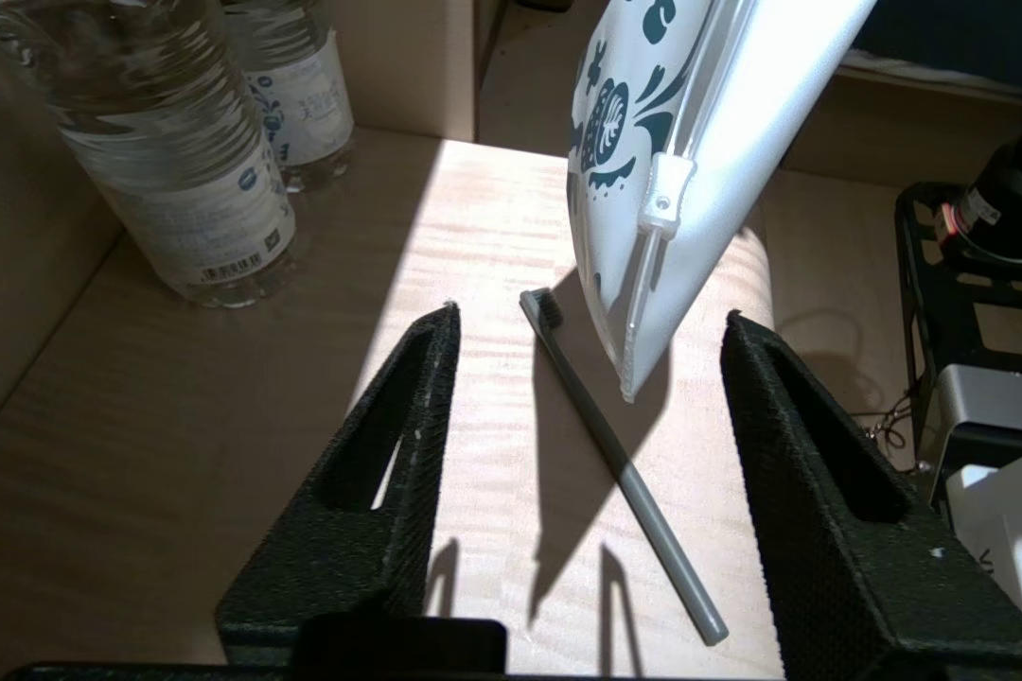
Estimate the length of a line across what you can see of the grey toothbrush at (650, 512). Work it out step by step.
True size ≈ 17.6 cm
Edge pixels: (532, 290), (719, 641)
Size in pixels = sqrt((719 - 532)^2 + (641 - 290)^2) = 398 px
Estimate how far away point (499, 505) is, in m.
0.259
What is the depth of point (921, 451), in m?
0.474
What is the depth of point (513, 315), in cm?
31.5
